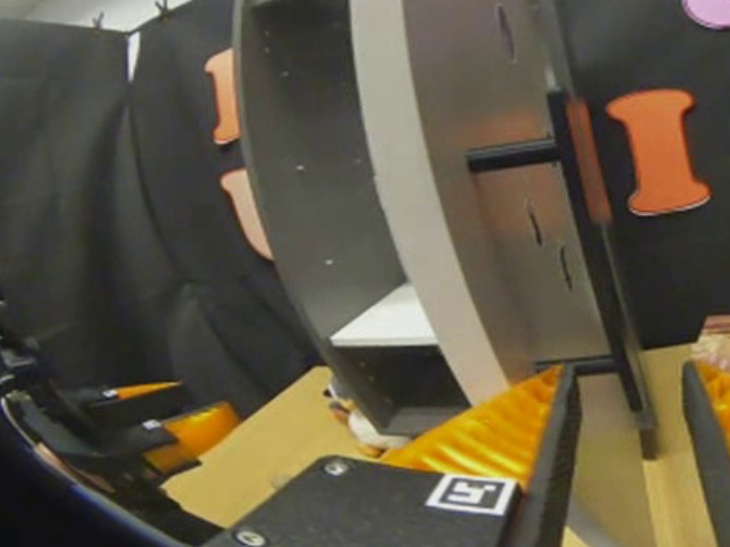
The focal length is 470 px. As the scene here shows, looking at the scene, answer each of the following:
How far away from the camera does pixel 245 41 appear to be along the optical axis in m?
0.56

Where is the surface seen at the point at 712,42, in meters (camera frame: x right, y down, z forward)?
(0.568, -0.470, 0.556)

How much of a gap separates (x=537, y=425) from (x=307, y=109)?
0.70m

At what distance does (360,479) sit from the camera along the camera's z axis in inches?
3.62

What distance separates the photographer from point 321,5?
63.5cm

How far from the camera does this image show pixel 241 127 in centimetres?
58.9

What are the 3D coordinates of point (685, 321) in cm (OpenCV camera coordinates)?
(62.1, 12.8, 77.1)

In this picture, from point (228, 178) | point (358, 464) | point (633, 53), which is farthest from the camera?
point (228, 178)

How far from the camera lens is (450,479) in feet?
0.29

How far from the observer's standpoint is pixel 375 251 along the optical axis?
880 millimetres

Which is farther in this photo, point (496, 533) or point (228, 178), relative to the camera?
point (228, 178)

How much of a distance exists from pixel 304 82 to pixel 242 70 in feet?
0.53

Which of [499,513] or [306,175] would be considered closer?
[499,513]

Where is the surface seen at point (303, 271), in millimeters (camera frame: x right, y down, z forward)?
(-97, 1, 692)

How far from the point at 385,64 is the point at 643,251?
810 millimetres

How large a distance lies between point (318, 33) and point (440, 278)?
0.72 m

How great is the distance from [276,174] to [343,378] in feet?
1.14

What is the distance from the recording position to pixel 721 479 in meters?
0.07

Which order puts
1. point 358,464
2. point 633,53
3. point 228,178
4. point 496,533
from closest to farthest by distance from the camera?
point 496,533, point 358,464, point 633,53, point 228,178

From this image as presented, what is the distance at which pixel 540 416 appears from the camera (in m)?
0.12

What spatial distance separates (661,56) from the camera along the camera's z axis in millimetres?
617

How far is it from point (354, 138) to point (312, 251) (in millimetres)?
265

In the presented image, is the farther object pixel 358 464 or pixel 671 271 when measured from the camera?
pixel 671 271
